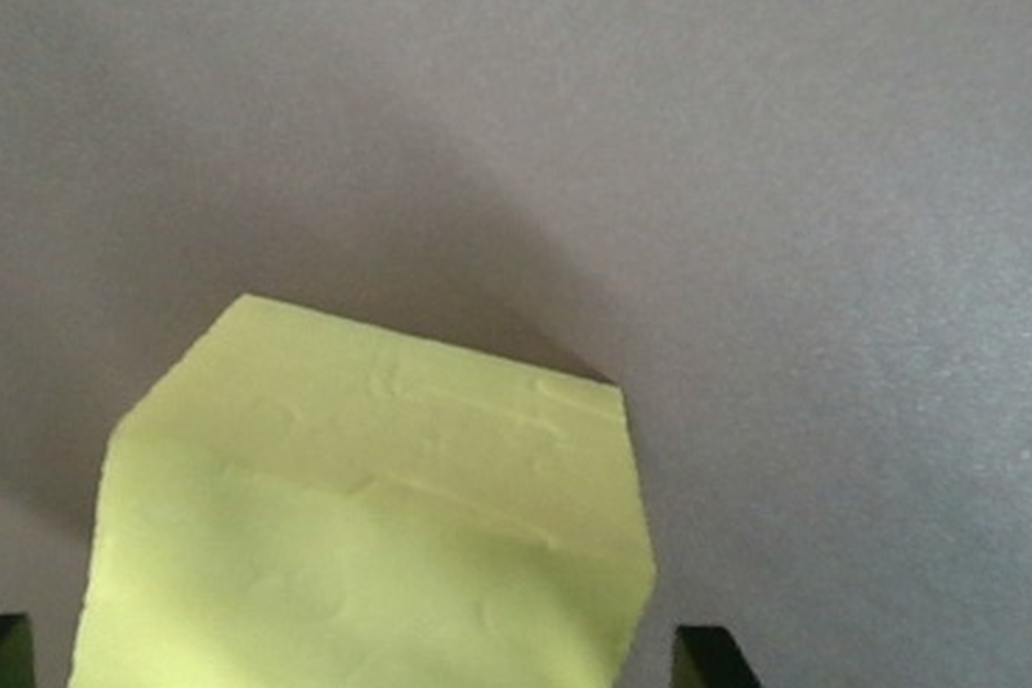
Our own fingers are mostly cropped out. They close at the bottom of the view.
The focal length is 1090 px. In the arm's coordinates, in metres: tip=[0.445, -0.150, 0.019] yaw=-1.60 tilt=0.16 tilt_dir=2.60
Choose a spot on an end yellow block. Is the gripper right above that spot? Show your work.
End yellow block: at (373, 571)
Going straight down, the gripper lands at: (354, 679)
Error right in the image ≈ 0.008 m
Error up in the image ≈ 0.037 m
Image right, in the arm's axes = (cos(yaw), sin(yaw)) = (cos(-1.60), sin(-1.60)) = (-0.029, -1.000)
Image up, in the arm's axes = (-sin(yaw), cos(yaw)) = (1.000, -0.029)
Move = error right × image right + error up × image up = 0.008 × (-0.029, -1.000) + 0.037 × (1.000, -0.029) = (0.037, -0.009) m
Target = tip + move = (0.445, -0.150) + (0.037, -0.009) = (0.482, -0.159) m
Distance to move = √(0.037² + (-0.009)²) = 0.038 m
Lined up (within 0.02 m)? 0.038 ≥ 0.02, so no
